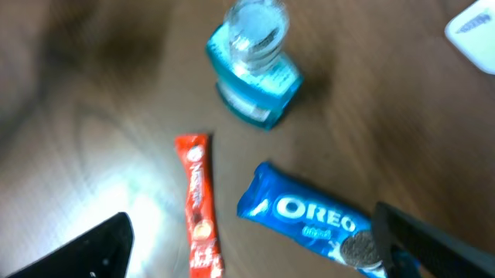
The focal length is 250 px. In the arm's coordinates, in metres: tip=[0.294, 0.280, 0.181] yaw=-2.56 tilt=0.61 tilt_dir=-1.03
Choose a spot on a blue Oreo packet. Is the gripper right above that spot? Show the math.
Blue Oreo packet: at (310, 220)
Where the gripper would land: (240, 200)
Gap right in the picture ≈ 0.071 m
Gap up in the picture ≈ -0.019 m
Picture right, in the arm's axes = (cos(yaw), sin(yaw)) = (cos(-2.56), sin(-2.56)) = (-0.836, -0.549)
Picture up, in the arm's axes = (-sin(yaw), cos(yaw)) = (0.549, -0.836)
Move = gap right · picture right + gap up · picture up = 0.071 · (-0.836, -0.549) + (-0.019) · (0.549, -0.836) = (-0.070, -0.023) m
Goal = tip + move = (0.294, 0.280) + (-0.070, -0.023) = (0.224, 0.257) m
Length of the move = √((-0.070)² + (-0.023)²) = 0.074 m
Lined up (within 0.02 m)? 0.074 ≥ 0.02, so no
